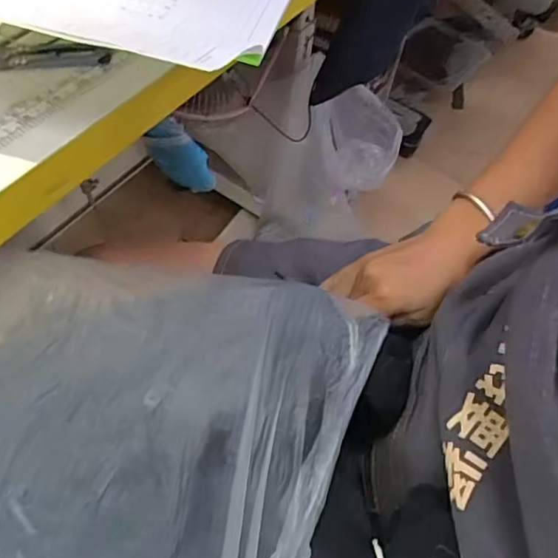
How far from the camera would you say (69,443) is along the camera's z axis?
0.27 metres

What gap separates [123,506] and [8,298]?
13.8 cm

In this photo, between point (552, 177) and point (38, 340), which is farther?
point (552, 177)

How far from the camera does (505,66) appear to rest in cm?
146.9

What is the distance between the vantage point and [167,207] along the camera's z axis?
1085 mm

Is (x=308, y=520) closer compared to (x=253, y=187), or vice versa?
(x=308, y=520)

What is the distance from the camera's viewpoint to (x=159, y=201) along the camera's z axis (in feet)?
3.52

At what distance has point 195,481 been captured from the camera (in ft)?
0.92

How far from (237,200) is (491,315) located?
33.47 inches

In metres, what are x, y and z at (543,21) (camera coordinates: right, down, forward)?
(0.749, -0.731, 1.476)

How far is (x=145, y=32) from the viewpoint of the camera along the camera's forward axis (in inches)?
15.24

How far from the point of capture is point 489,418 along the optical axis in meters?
0.30

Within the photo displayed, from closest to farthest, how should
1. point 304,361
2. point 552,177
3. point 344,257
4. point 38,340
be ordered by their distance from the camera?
1. point 38,340
2. point 304,361
3. point 552,177
4. point 344,257

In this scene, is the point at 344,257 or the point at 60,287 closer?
the point at 60,287

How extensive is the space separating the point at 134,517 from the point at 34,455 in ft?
0.19

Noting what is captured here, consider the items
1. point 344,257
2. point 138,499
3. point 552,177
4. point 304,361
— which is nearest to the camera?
point 138,499

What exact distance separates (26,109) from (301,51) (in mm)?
532

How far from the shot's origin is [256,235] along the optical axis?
1.08 meters

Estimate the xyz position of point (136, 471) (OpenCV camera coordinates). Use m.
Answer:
(-0.072, 0.095, 0.273)

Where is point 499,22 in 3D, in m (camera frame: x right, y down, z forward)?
(0.611, -0.715, 1.441)

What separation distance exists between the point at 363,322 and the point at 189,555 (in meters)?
0.17

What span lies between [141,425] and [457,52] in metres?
1.36

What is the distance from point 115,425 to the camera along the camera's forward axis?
0.28 m
